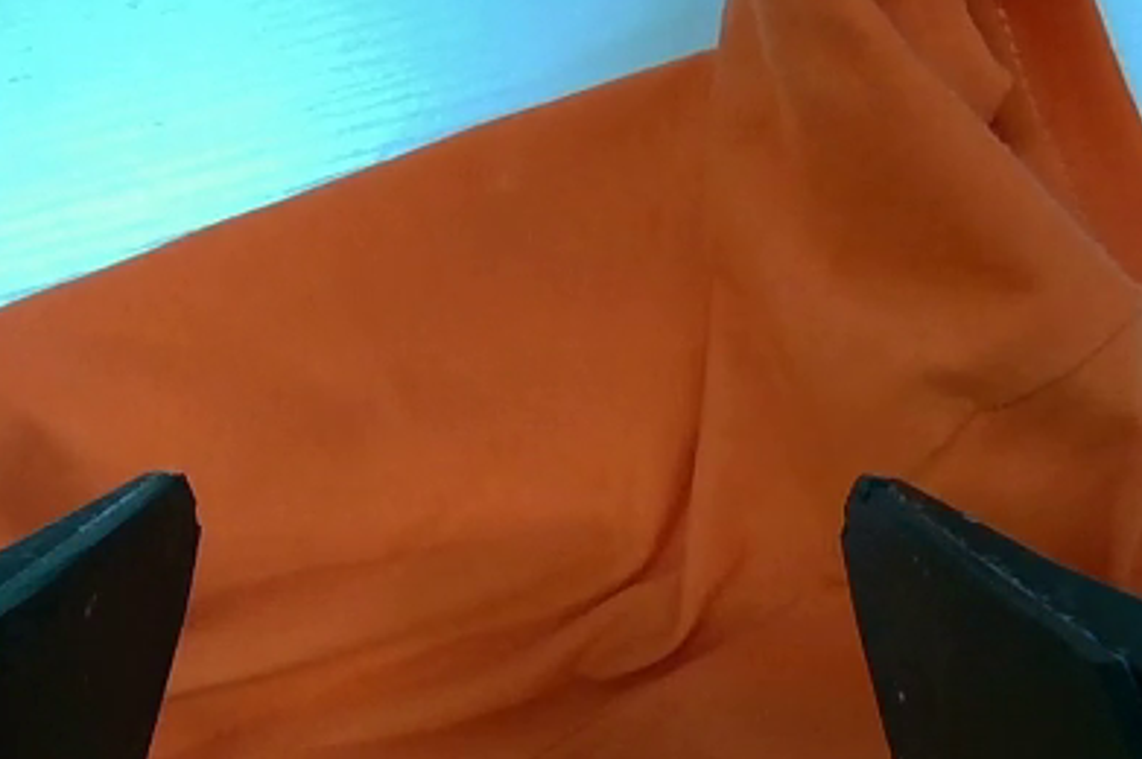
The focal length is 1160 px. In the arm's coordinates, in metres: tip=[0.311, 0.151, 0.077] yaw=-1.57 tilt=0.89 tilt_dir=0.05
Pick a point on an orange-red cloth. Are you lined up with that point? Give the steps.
Orange-red cloth: pixel (527, 404)
Spot straight below the gripper: (540, 466)
Error right in the image ~ -0.003 m
Error up in the image ~ 0.012 m
Image right, in the arm's axes = (cos(yaw), sin(yaw)) = (cos(-1.57), sin(-1.57)) = (0.001, -1.000)
Image up, in the arm's axes = (-sin(yaw), cos(yaw)) = (1.000, 0.001)
Move = error right * image right + error up * image up = -0.003 * (0.001, -1.000) + 0.012 * (1.000, 0.001) = (0.012, 0.003) m
New position = tip + move = (0.311, 0.151) + (0.012, 0.003) = (0.323, 0.154) m
Length of the move = sqrt(0.012**2 + 0.003**2) = 0.012 m
Lined up (within 0.02 m)? 0.012 < 0.02, so yes
